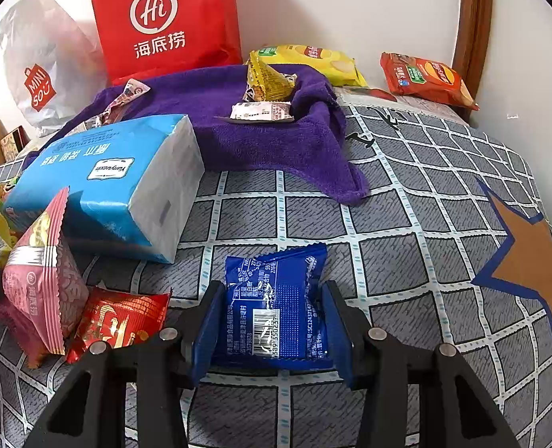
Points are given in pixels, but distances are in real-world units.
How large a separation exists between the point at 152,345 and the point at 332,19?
521 mm

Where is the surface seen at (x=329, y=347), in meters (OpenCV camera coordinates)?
(0.021, 0.049, 0.088)

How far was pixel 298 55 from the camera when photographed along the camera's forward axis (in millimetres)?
317

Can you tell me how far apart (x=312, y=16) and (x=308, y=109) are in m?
0.322

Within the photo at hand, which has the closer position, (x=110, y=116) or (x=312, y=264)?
(x=312, y=264)

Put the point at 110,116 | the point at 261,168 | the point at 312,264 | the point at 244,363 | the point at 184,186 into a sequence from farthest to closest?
the point at 110,116 > the point at 261,168 > the point at 184,186 > the point at 312,264 > the point at 244,363

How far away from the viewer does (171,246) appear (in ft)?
0.431

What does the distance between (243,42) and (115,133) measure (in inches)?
14.99

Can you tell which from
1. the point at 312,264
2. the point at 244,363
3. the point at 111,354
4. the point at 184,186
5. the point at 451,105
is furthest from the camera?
the point at 451,105

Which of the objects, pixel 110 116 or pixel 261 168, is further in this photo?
pixel 110 116

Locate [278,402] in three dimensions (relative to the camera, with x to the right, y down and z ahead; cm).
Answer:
(0.1, 7.6, 8.4)

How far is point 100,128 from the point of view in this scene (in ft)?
0.447

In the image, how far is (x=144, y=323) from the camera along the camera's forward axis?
0.299ft

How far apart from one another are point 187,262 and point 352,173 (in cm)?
12.5

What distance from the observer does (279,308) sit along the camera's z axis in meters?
0.102

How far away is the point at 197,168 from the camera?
17.0cm

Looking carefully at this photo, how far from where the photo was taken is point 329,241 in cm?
14.1

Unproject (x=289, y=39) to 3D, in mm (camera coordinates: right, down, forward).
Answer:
(26, -348, 367)

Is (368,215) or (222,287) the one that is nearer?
(222,287)

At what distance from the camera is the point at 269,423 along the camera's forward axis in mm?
77

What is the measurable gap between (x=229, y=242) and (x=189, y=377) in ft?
0.294

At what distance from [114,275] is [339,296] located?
0.129 meters

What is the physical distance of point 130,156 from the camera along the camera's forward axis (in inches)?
4.26
